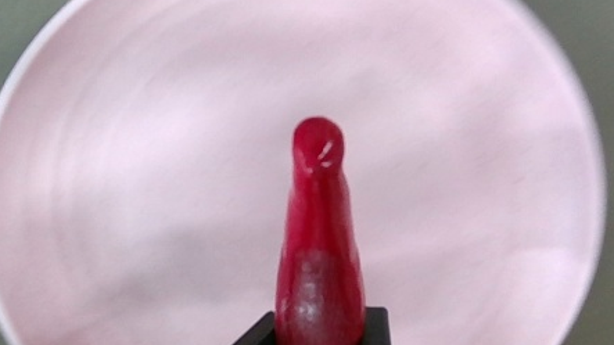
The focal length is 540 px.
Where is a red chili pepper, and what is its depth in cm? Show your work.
Location: (320, 275)
Edges: (276, 288), (362, 289)
Apparent size = √((362 - 276)² + (289 - 288)²) = 86 px
True size ≈ 2.2 cm
Distance from the camera = focal length × true size / apparent size = 540 × 2.2 / 86 = 13.8 cm
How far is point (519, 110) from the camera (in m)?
0.180
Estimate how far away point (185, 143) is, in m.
0.181
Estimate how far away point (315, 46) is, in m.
0.176
